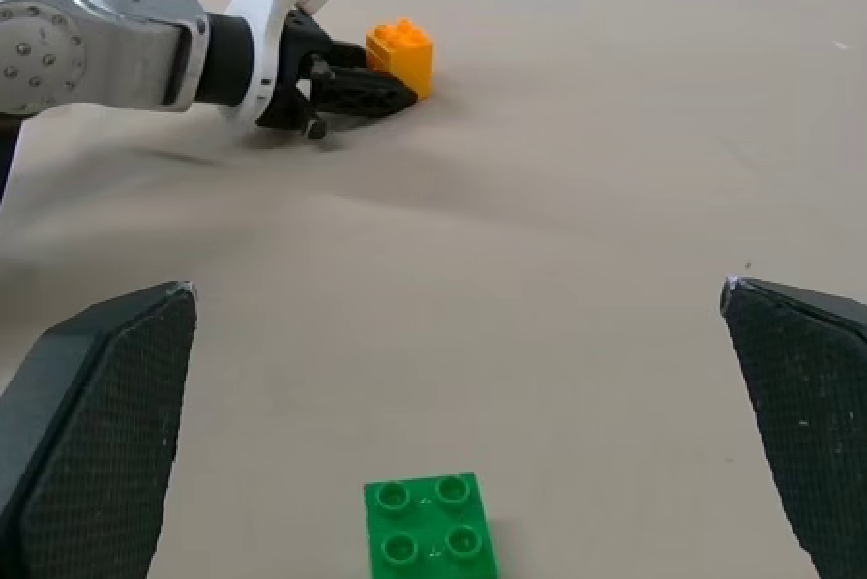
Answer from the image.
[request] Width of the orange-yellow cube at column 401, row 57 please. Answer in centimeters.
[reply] 4.0 centimeters.
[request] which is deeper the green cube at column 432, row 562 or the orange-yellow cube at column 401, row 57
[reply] The orange-yellow cube.
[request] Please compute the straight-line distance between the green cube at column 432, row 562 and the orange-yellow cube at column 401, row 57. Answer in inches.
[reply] 13.0 inches.
